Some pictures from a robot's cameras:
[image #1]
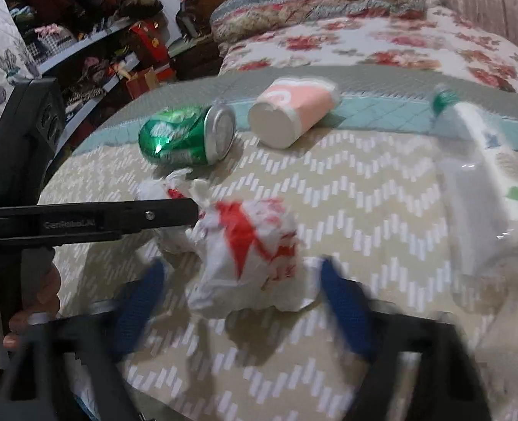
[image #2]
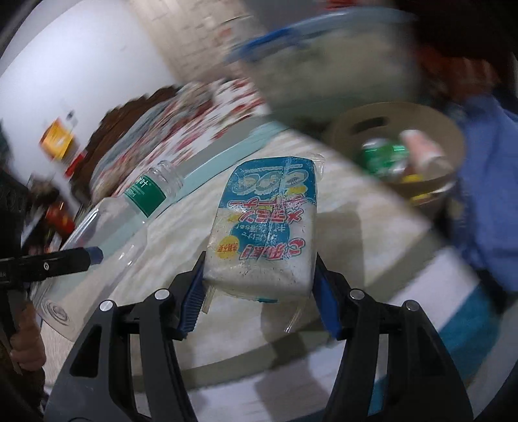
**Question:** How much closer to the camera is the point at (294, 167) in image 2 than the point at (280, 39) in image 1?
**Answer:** 71.4cm

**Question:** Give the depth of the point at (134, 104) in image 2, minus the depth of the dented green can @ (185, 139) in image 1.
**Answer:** 161.0cm

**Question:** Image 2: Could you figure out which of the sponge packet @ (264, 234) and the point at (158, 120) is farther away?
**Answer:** The point at (158, 120)

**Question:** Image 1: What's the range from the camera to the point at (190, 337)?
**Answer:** 14.0cm

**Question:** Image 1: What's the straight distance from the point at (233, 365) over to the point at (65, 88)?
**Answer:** 159.7cm

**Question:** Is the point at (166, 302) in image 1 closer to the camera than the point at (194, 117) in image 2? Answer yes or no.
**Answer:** Yes

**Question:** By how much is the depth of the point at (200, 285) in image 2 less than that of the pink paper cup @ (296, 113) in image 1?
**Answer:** 11.6cm

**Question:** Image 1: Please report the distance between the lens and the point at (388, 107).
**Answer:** 24.3cm

